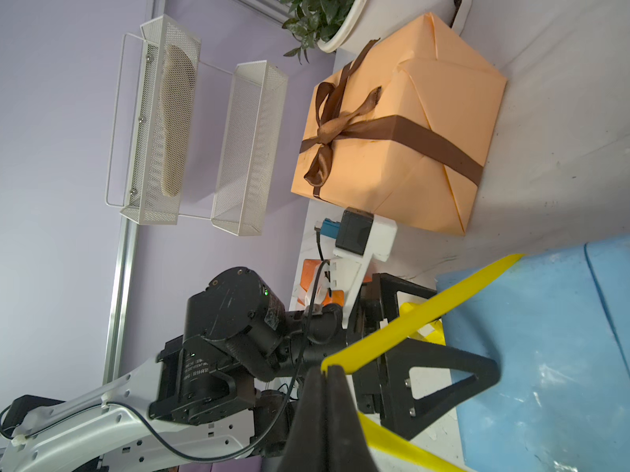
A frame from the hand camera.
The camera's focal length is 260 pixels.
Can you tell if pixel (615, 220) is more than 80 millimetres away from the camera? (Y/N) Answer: Y.
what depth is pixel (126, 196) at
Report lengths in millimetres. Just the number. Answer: 566
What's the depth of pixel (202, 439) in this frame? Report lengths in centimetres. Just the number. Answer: 37.4
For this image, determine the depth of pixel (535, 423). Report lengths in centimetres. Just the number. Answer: 16.2
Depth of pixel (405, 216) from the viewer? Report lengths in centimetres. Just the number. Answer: 25.9
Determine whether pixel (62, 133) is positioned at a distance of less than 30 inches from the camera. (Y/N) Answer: Y.
